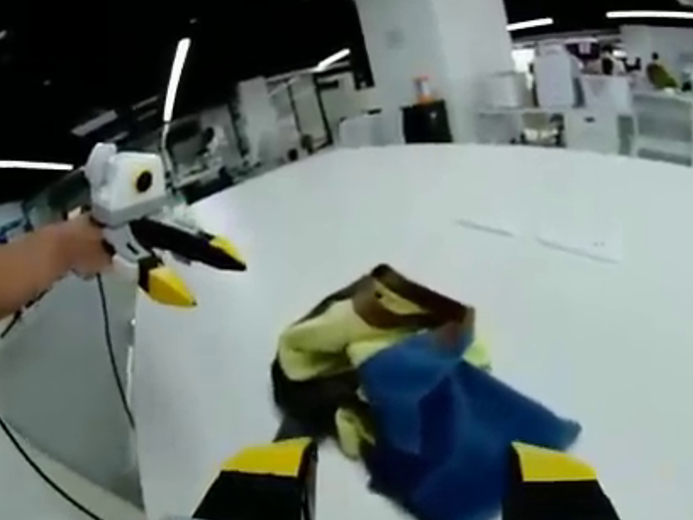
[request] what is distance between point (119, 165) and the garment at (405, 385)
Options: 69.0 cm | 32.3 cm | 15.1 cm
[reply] 32.3 cm
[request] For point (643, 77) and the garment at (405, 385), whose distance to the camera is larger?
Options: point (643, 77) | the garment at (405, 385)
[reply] point (643, 77)
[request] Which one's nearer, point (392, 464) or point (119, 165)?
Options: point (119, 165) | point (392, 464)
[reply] point (392, 464)
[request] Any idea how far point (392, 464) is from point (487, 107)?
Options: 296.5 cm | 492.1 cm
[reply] 296.5 cm
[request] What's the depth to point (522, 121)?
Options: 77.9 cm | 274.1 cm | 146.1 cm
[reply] 274.1 cm
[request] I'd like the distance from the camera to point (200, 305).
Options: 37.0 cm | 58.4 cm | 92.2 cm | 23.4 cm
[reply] 58.4 cm
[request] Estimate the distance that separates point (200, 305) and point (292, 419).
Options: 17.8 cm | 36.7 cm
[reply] 36.7 cm
